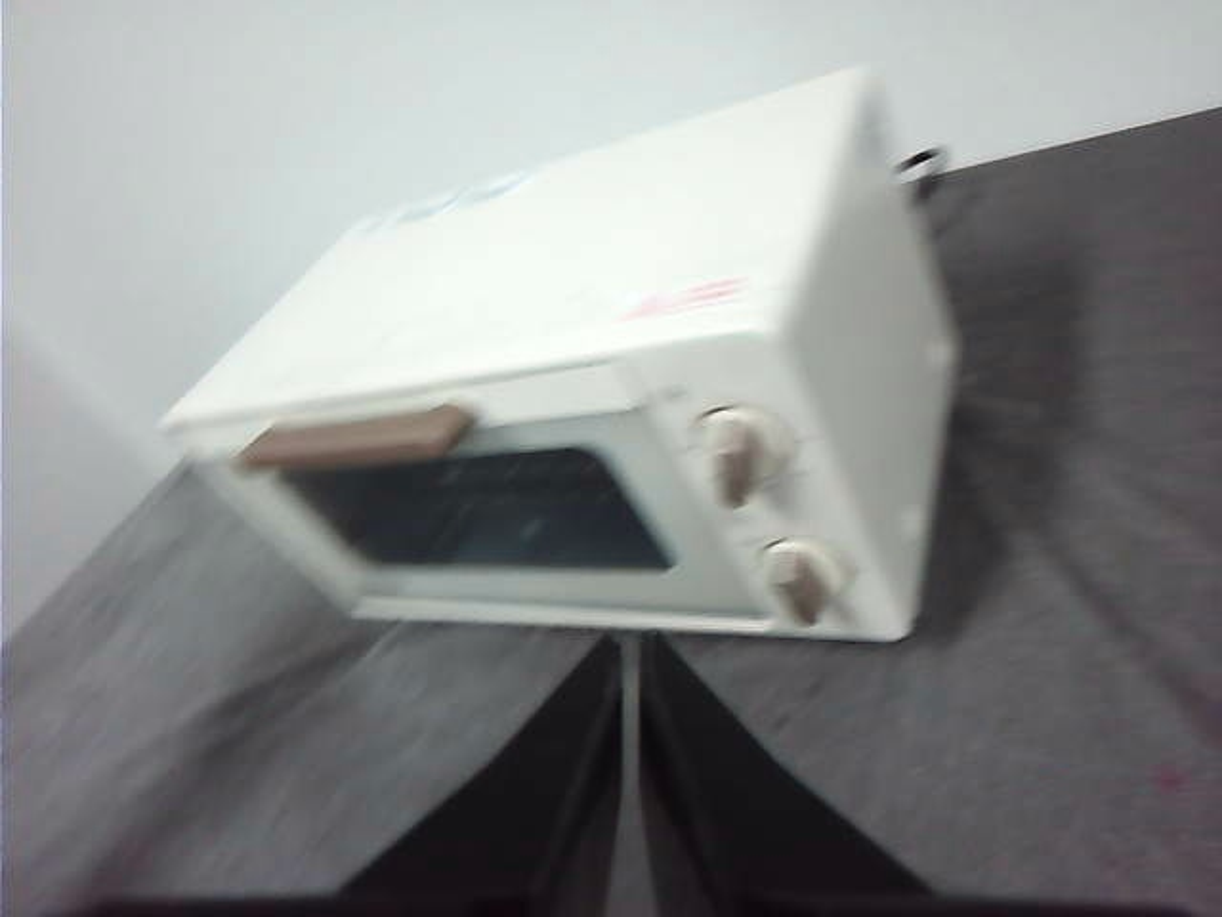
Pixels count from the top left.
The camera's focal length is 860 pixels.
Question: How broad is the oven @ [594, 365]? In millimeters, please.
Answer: Close to 264 millimeters.

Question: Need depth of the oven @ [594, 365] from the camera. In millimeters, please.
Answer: About 323 millimeters.

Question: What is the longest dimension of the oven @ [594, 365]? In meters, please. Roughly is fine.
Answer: 0.40 meters end to end.

